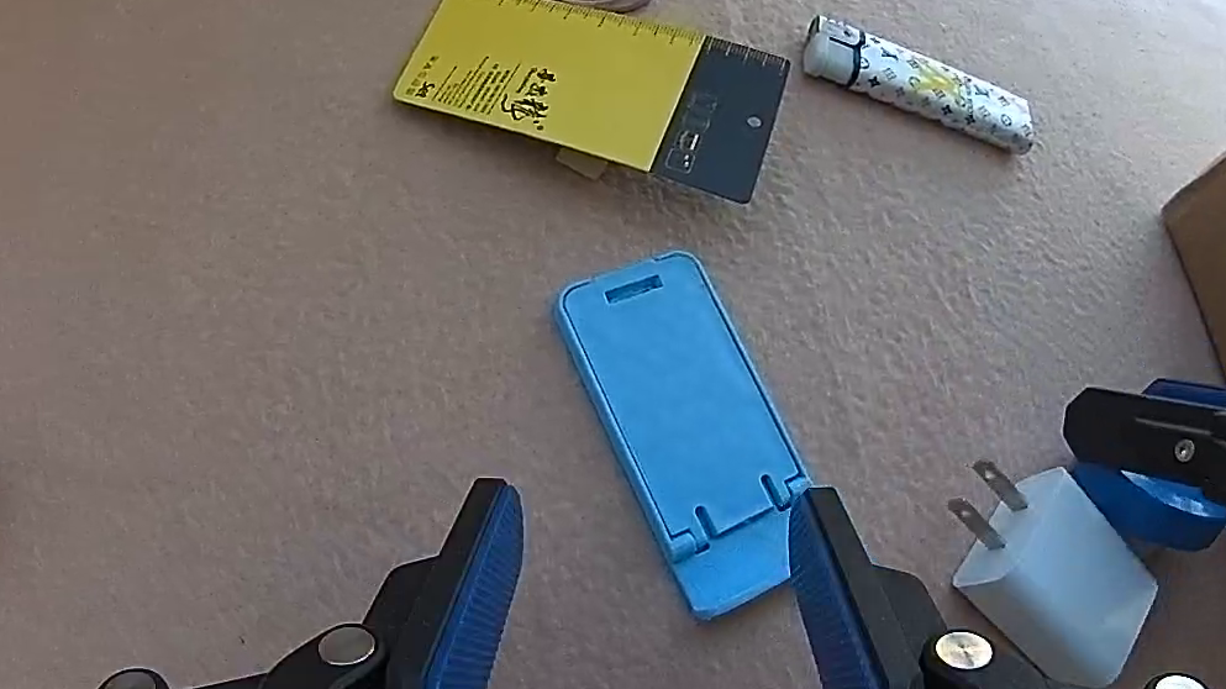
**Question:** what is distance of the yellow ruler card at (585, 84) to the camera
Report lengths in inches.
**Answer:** around 7.2 inches

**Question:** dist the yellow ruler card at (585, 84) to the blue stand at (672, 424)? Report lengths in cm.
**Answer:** around 8.5 centimetres

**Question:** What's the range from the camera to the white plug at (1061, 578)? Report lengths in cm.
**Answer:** around 14.7 centimetres

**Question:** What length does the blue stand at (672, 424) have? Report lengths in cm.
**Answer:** around 7.8 centimetres

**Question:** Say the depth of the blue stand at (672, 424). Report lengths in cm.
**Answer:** around 15.9 centimetres

